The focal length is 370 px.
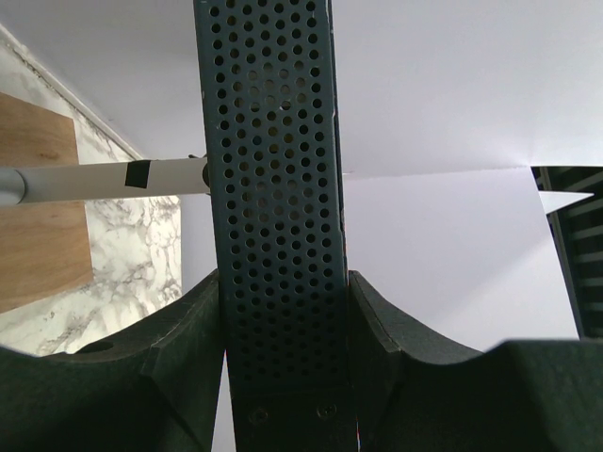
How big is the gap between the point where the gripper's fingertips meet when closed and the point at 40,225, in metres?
0.40

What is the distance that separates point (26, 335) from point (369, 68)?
1.798 feet

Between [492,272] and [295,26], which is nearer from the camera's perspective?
[295,26]

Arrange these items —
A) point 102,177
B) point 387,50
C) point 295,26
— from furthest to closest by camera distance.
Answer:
point 387,50 > point 102,177 > point 295,26

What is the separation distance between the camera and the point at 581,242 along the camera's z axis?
3.04 metres

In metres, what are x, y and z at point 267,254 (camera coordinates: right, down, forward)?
(-0.013, 0.008, 0.124)

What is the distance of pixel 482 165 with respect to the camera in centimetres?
95.0

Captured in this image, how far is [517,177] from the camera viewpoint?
3.196 ft

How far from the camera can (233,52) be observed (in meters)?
0.12

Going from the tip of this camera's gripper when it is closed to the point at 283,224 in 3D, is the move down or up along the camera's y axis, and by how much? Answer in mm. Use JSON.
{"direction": "up", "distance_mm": 21}

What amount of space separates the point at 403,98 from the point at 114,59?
1.438 feet

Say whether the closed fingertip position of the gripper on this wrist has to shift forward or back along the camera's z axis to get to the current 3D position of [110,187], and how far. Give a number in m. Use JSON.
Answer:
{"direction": "forward", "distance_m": 0.159}

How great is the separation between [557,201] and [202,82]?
4.109 feet

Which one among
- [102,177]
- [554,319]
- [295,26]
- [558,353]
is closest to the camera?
[558,353]

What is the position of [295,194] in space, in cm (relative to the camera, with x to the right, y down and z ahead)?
(-0.3, -1.2, 12.2)

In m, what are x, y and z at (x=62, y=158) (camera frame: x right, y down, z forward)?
(-0.306, -0.091, 0.462)

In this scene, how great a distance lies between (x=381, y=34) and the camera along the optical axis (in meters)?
0.47

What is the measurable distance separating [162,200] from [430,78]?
601mm

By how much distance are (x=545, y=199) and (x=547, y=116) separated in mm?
478

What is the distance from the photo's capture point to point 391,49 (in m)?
0.50

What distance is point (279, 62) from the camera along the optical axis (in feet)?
0.39

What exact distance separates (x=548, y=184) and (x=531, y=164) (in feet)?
7.48

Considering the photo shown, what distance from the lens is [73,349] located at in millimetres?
469

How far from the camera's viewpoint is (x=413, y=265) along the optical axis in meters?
0.93

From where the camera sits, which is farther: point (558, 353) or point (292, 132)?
point (292, 132)

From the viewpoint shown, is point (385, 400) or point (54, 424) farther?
point (385, 400)

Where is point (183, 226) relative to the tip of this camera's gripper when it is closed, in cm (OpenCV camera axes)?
(-30.9, -2.9, 80.8)
